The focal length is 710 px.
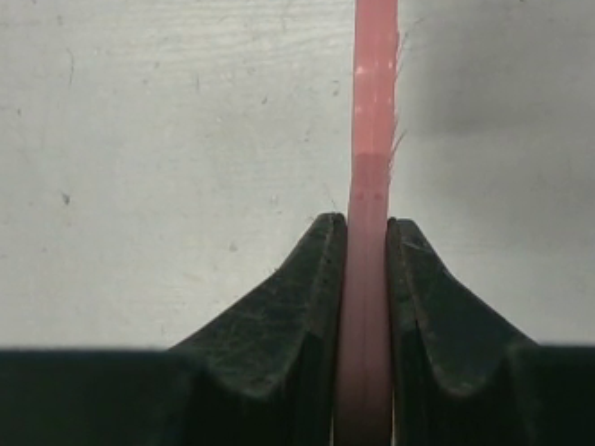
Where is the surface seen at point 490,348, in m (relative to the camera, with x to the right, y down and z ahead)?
(0.022, 0.014, 0.079)

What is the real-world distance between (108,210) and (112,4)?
0.351ft

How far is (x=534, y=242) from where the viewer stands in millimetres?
343

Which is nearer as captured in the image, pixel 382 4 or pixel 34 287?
pixel 382 4

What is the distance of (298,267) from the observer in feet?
0.361

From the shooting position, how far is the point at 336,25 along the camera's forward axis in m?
0.341

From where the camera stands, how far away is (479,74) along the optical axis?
0.331m

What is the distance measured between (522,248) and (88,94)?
0.236 metres

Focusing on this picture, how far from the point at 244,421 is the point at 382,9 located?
125 millimetres

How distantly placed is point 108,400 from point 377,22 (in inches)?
5.20

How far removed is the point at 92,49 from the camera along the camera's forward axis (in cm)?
37.0

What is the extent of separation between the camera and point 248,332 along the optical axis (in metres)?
0.086

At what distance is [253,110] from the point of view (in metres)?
0.359

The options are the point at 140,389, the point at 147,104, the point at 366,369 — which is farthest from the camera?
the point at 147,104

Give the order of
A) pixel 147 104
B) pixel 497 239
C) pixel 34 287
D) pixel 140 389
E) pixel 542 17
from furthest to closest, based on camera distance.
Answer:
pixel 34 287
pixel 147 104
pixel 497 239
pixel 542 17
pixel 140 389

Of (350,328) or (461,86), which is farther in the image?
(461,86)

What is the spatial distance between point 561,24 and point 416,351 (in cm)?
28.4

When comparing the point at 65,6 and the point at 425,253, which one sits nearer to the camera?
the point at 425,253

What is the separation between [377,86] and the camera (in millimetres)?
149

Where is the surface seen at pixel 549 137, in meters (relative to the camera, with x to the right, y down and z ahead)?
(0.123, -0.041, 0.330)

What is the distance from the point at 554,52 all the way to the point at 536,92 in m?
0.021

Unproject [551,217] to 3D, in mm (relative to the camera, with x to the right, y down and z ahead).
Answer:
(125, -2, 339)

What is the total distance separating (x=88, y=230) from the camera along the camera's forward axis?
391 millimetres
